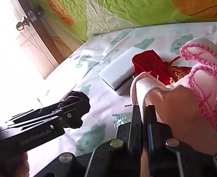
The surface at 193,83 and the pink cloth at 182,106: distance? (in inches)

0.8 in

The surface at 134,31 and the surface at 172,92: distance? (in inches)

13.8 in

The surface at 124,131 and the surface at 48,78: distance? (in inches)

18.1 in

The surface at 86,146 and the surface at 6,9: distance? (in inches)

43.9 in

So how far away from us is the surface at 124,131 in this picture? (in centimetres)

9.9 cm

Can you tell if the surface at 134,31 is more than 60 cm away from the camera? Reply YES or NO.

NO

